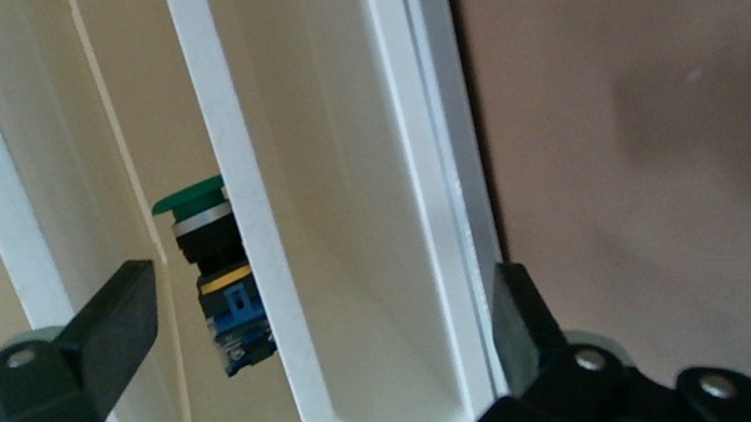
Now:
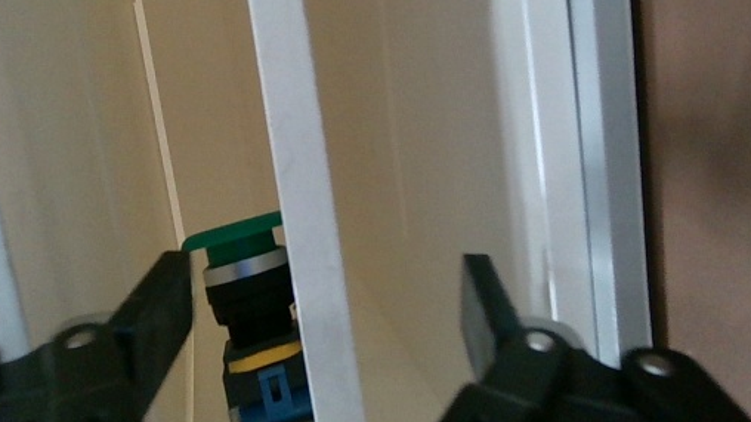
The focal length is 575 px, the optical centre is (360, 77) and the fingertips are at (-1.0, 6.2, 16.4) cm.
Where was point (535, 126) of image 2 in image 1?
[395, 94]
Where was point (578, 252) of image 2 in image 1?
[437, 177]
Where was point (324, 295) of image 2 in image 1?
[263, 237]
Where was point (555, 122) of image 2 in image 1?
[408, 89]
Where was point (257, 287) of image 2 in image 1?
[215, 231]
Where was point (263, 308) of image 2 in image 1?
[222, 244]
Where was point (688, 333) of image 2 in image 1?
[523, 238]
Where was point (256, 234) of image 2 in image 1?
[208, 192]
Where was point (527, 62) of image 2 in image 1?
[383, 51]
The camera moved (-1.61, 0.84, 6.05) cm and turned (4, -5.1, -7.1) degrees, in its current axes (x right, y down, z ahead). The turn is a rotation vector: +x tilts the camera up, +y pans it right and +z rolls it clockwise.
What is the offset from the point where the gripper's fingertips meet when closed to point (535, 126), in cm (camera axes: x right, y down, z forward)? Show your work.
Match in image 1: (395, 94)
Lens distortion: small
Without the rotation = (395, 94) rotated by (-4, 5.1, 7.1) degrees = (442, 142)
Shift in x = 442 - 535 = -93 px
Pixels from centre = 442 - 360 = 82 px
Depth = (focal length * move right - pixels from centre * move ahead) / shift = (575 * (-1.61) - 82 * 6.05) / (-93) = (-925.75 - 496.1) / (-93) = -1421.85 / (-93) = 15.3 cm
Right of the camera = (x - centre x) * depth / focal length = (535 - 360) * 15.3 / 575 = 4.7 cm
Down from the camera = (y - centre y) * depth / focal length = (126 - 77) * 15.3 / 575 = 1.3 cm
Offset = (right, down, depth) - fingertips = (4.7, 1.3, 15.3) - (-1.0, 6.2, 16.4) = (5.7, -4.9, -1.1) cm
Between the fingers? no
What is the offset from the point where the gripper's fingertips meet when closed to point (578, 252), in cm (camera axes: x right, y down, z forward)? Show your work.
Match in image 1: (437, 177)
Lens distortion: small
Without the rotation = (437, 177) rotated by (-4, 5.1, 7.1) degrees = (475, 233)
Shift in x = 475 - 578 = -103 px
Pixels from centre = 475 - 360 = 115 px
Depth = (focal length * move right - pixels from centre * move ahead) / shift = (575 * (-1.61) - 115 * 6.05) / (-103) = (-925.75 - 695.75) / (-103) = -1621.5 / (-103) = 15.7 cm
Right of the camera = (x - centre x) * depth / focal length = (578 - 360) * 15.7 / 575 = 6.0 cm
Down from the camera = (y - centre y) * depth / focal length = (252 - 77) * 15.7 / 575 = 4.8 cm
Offset = (right, down, depth) - fingertips = (6.0, 4.8, 15.7) - (-1.0, 6.2, 16.4) = (7.0, -1.4, -0.7) cm
Between the fingers? no
